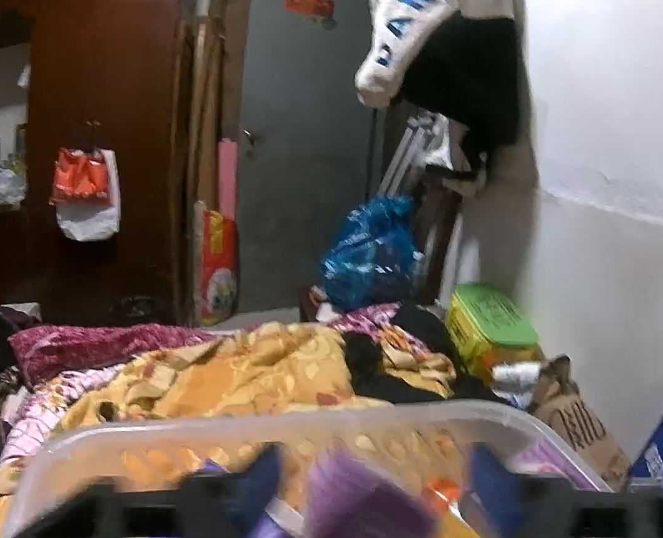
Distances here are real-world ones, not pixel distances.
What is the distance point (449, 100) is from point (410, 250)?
573 millimetres

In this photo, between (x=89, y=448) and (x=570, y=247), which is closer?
(x=89, y=448)

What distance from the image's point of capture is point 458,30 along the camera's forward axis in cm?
106.1

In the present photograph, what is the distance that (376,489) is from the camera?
0.127 metres

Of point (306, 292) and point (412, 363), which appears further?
point (306, 292)

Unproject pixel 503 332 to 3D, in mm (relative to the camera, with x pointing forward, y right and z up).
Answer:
(1061, 414, -147)

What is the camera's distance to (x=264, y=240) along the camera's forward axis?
8.417 ft

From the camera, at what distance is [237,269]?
254.4 cm

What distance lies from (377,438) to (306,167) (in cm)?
237.5

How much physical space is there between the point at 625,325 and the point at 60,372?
1269 millimetres

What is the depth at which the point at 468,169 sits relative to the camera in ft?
4.178

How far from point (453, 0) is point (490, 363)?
36.14 inches

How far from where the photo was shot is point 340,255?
1.534 meters

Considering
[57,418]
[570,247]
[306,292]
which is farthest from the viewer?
[306,292]

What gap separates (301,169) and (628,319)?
199.0 cm

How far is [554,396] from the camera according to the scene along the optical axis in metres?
0.936

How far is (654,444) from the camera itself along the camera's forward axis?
0.552 m

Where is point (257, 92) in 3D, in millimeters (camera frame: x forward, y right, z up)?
(2336, -401, 950)

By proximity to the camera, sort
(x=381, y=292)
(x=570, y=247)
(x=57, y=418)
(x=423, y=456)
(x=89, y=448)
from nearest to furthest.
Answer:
(x=89, y=448) < (x=423, y=456) < (x=57, y=418) < (x=570, y=247) < (x=381, y=292)

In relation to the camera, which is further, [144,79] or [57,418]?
[144,79]

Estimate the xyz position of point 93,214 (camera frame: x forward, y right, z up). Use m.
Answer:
(2.010, -1.133, 0.297)

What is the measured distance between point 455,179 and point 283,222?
4.530 ft

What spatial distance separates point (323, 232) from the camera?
2639 millimetres
